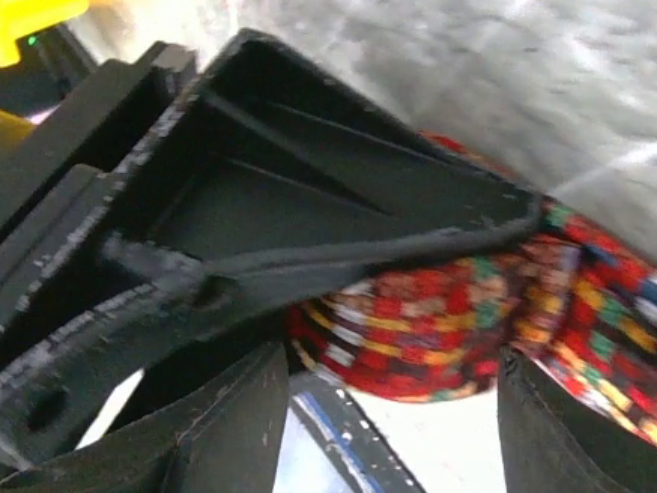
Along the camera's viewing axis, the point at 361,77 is 8.0 inches out.
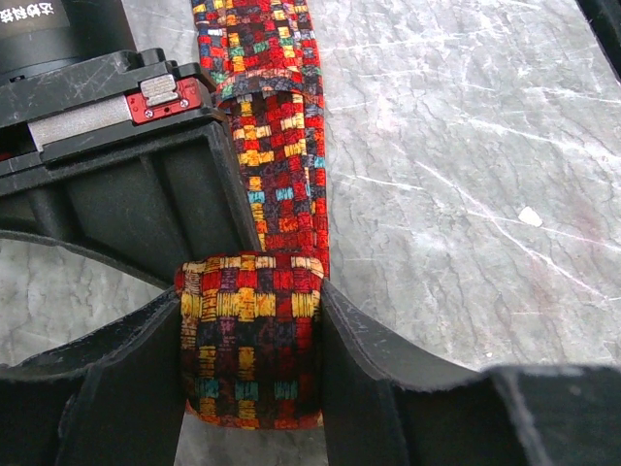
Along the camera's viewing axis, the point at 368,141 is 8.4 inches out.
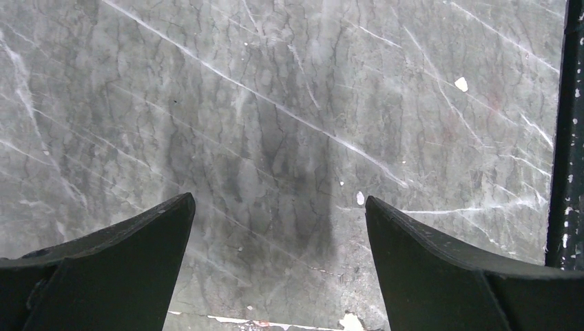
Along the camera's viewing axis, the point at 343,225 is 7.5 inches out.
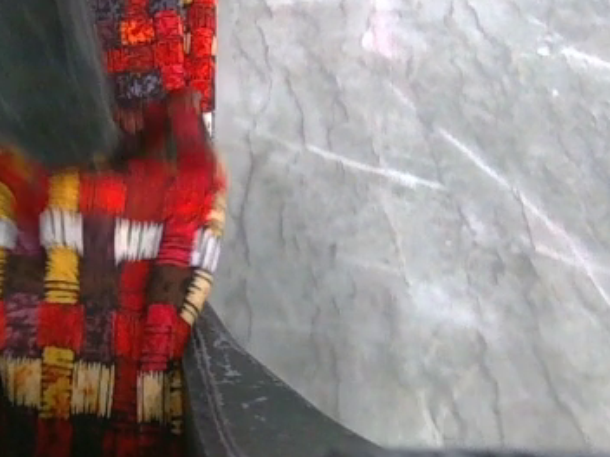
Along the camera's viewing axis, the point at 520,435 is 6.2 inches out.
